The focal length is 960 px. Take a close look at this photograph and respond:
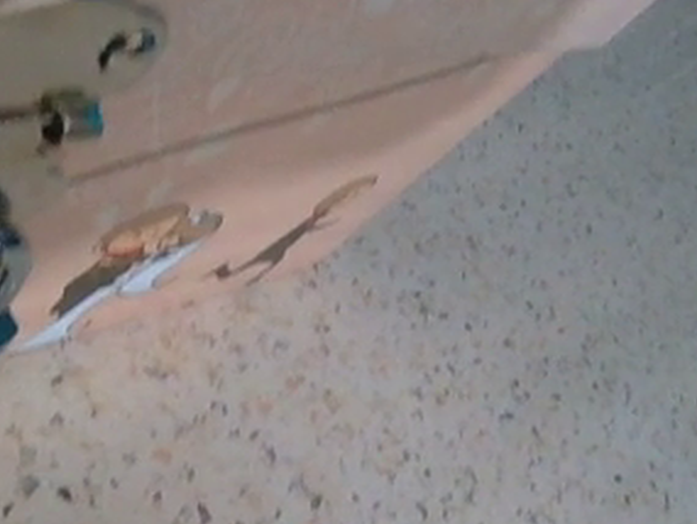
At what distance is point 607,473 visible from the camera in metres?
0.231

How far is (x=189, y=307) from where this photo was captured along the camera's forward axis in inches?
6.76

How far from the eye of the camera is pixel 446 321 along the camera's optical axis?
22.1 cm

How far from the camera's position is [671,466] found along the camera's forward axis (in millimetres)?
252

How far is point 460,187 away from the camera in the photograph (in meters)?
0.257

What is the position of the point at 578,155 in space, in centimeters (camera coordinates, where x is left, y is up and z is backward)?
(-7.2, 3.3, -31.6)

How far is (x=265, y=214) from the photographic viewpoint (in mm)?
145

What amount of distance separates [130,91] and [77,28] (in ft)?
0.048

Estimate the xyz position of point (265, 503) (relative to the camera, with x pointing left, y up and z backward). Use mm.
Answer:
(14, -41, -159)

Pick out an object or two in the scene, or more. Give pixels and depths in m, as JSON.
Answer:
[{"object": "metal clasp", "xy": [28, 57], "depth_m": 0.070}]

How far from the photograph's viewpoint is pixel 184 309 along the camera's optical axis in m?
0.170

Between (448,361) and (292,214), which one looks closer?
(292,214)

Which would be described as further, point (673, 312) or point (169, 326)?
point (673, 312)

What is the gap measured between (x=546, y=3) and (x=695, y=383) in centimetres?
18.9

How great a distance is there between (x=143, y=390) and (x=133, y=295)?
0.060ft

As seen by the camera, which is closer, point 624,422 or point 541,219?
point 624,422

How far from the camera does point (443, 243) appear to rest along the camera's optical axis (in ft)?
0.780

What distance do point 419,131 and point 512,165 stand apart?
5.42 inches
